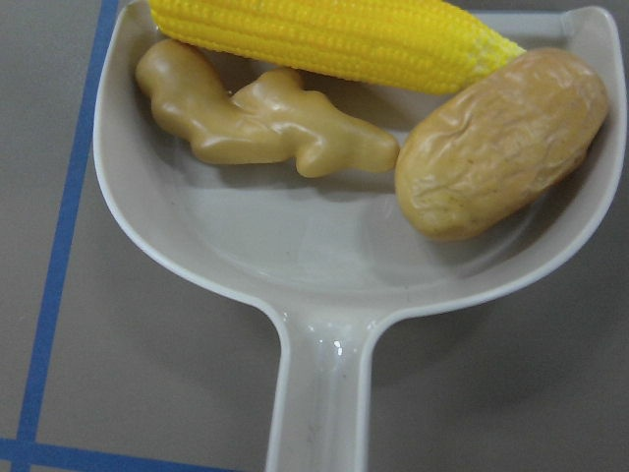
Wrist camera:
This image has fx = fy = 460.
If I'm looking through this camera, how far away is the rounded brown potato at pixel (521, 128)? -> 6.5 in
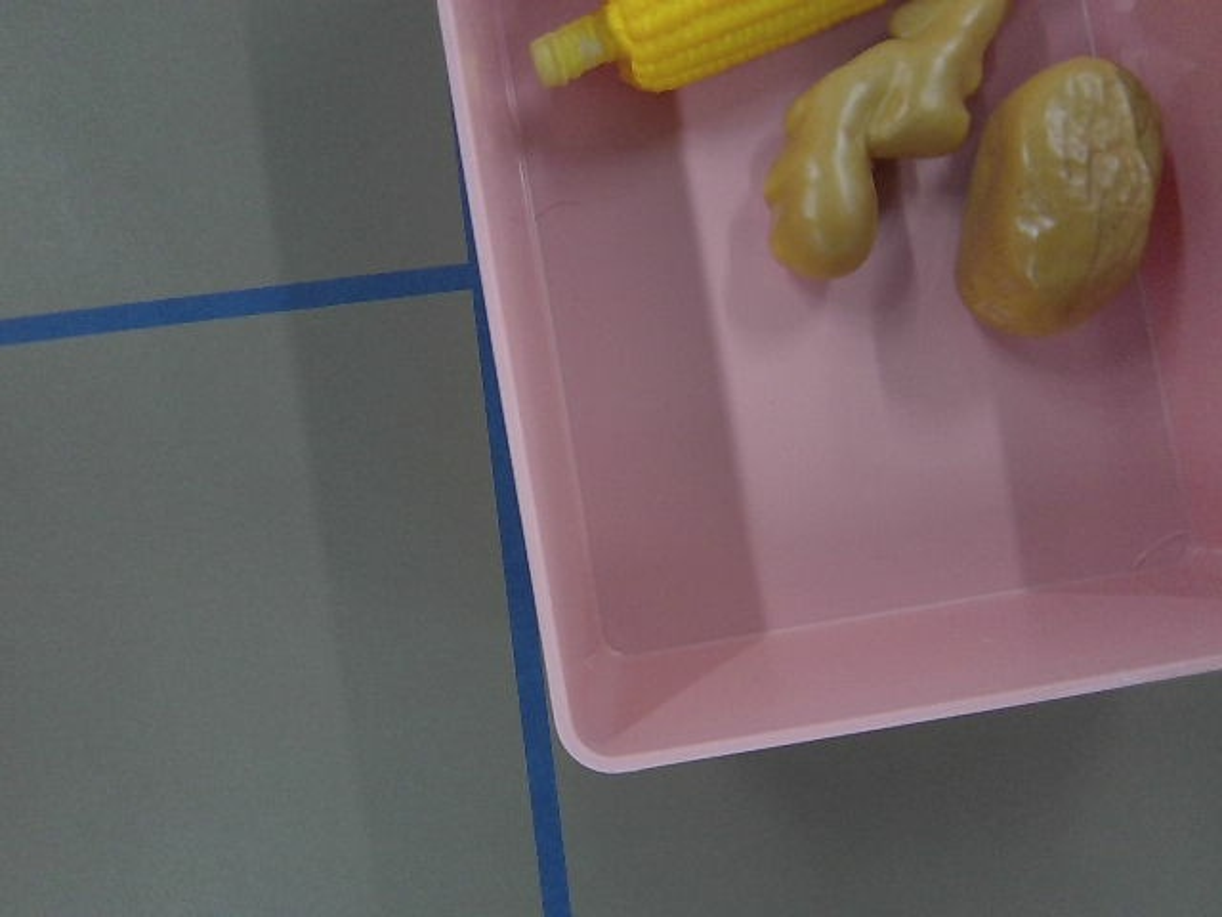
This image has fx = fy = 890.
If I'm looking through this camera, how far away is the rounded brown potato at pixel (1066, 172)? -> 11.1 in
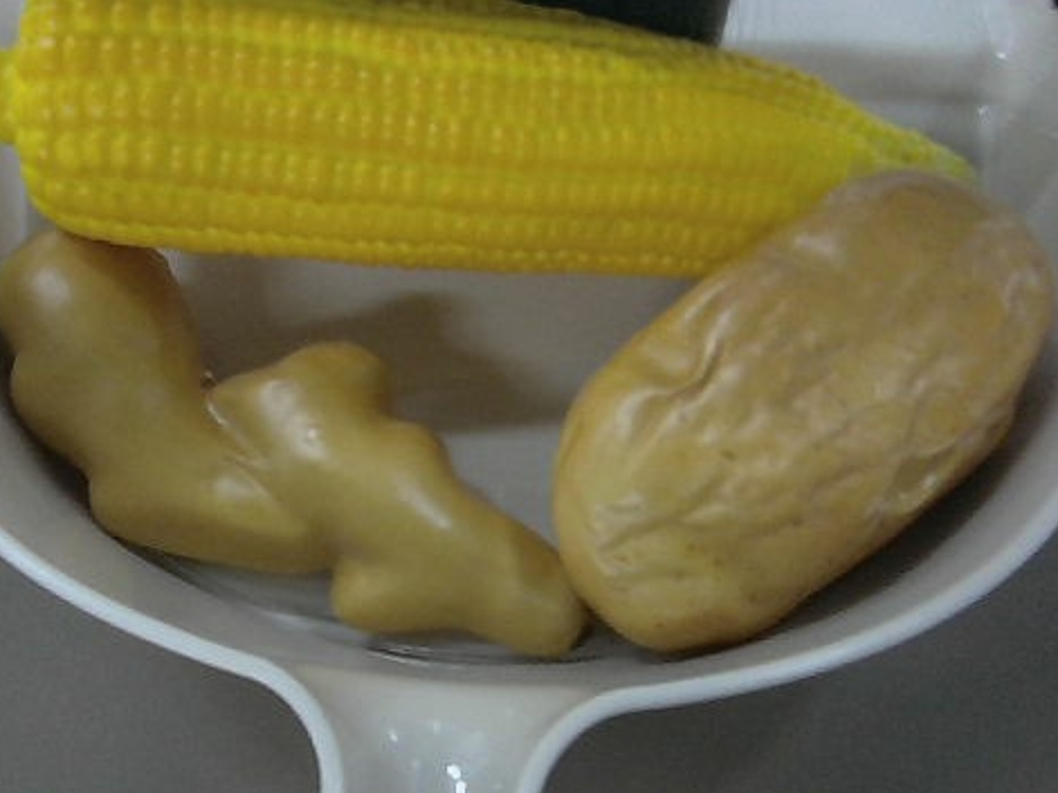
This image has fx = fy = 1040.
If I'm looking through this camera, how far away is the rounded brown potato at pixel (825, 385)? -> 6.3 in
